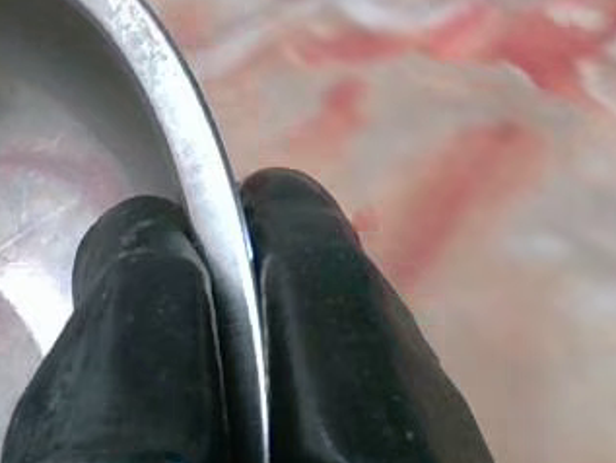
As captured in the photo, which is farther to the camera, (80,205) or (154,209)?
(80,205)

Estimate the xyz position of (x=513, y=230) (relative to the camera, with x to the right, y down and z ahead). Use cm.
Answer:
(5.4, 0.0, 21.9)

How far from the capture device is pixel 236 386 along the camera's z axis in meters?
0.07

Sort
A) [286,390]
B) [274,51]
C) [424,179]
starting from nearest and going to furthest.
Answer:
[286,390] → [424,179] → [274,51]

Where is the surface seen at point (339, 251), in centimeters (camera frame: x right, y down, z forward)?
(0.3, 0.2, 7.2)

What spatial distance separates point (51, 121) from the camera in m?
0.14

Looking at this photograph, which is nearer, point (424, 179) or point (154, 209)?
point (154, 209)

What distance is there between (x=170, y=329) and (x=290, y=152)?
0.23 m

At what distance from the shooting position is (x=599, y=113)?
24.6 centimetres

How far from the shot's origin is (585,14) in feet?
0.96

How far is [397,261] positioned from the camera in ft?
0.75

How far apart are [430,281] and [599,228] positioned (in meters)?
0.04

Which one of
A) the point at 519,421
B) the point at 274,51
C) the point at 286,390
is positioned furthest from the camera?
the point at 274,51

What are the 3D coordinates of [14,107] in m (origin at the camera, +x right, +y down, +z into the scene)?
(-0.055, -0.023, 0.142)

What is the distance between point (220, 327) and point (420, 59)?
0.837 feet

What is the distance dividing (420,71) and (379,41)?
39 millimetres

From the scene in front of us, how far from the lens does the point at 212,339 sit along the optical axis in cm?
6.4

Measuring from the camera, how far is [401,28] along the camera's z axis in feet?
1.11

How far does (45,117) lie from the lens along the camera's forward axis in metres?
0.14

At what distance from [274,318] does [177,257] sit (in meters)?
0.01

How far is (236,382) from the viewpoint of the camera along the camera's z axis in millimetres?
67

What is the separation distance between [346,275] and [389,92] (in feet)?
0.78

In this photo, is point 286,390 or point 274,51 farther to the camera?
point 274,51
